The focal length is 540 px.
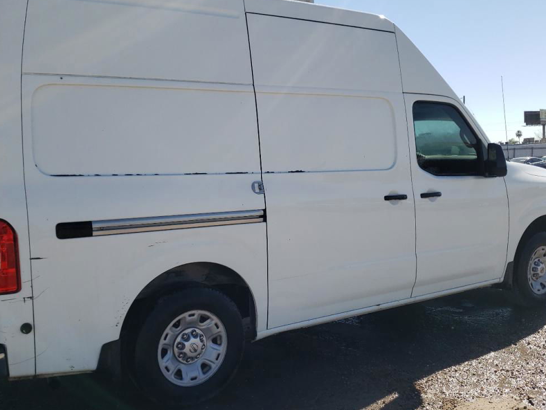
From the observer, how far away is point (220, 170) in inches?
141

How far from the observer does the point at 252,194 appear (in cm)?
366

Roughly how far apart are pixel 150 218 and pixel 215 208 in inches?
17.7

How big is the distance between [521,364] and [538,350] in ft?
1.37

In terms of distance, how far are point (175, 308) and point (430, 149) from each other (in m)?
2.70

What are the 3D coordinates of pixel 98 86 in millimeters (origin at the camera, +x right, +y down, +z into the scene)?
(-1054, -713, 3202)

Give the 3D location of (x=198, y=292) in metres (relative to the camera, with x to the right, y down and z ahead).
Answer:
(-0.49, 0.57, 3.46)

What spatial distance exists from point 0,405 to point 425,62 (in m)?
4.35

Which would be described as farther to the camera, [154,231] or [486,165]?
[486,165]

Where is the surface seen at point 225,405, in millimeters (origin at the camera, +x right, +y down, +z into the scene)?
(-326, 1364, 3630)

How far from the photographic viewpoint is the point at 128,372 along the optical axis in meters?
3.36

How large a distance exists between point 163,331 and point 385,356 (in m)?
2.04

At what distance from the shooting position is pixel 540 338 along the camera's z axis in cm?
484

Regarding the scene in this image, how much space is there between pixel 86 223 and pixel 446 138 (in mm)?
3319

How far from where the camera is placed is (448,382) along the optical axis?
3.96 metres

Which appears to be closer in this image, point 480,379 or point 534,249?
point 480,379

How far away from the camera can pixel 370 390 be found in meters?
3.86

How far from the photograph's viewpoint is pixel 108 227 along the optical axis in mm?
3106

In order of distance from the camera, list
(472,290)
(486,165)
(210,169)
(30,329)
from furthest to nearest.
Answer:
(472,290) → (486,165) → (210,169) → (30,329)

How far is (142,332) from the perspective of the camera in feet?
10.7

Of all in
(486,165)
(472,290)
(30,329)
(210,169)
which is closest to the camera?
(30,329)

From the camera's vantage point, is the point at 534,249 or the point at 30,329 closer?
the point at 30,329

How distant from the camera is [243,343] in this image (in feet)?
12.1
